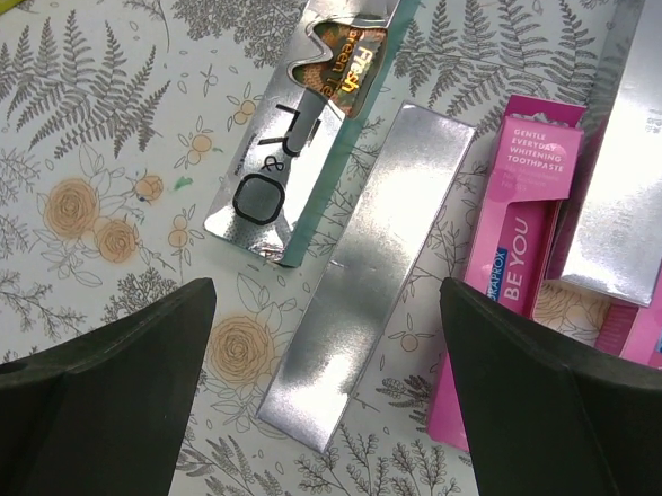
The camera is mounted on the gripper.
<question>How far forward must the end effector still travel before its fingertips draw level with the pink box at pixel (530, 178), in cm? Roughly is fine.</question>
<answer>In the pointing direction, the distance still to close between the jaws and the pink box at pixel (530, 178) is 7 cm.</answer>
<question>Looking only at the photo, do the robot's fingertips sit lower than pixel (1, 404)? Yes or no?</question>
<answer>No.</answer>
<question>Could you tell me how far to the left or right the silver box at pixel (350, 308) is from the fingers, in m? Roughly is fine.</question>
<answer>The lateral move that lines the hand up with the silver box at pixel (350, 308) is 0.01 m to the right.</answer>
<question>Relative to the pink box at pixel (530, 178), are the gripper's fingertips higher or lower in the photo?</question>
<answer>In the photo, the gripper's fingertips appear lower than the pink box at pixel (530, 178).</answer>
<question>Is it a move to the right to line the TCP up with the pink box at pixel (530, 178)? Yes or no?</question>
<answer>Yes.</answer>
